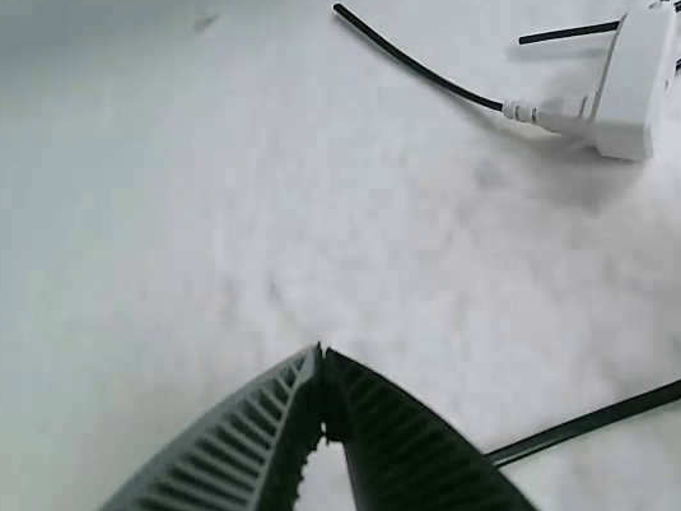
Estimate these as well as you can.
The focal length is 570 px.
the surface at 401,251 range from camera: 234 mm
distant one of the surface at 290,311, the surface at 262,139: the surface at 262,139
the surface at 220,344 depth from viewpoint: 241 mm
